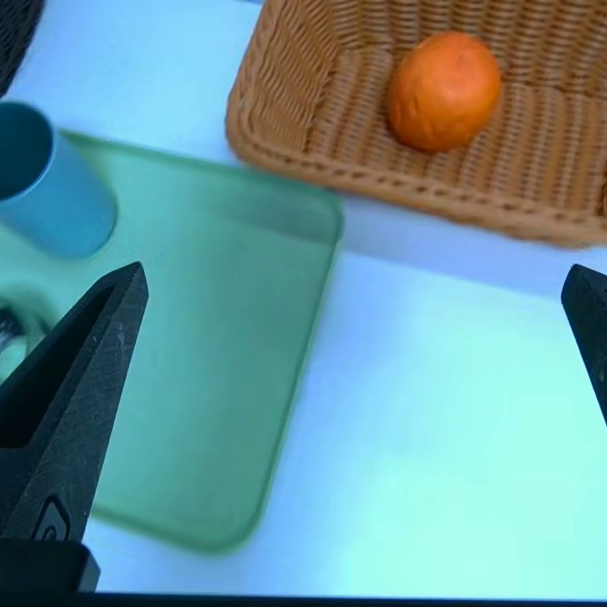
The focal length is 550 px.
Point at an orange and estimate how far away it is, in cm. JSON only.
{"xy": [443, 89], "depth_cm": 34.5}
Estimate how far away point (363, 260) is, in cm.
40.2
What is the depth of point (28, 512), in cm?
6.7
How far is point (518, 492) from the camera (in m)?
0.348
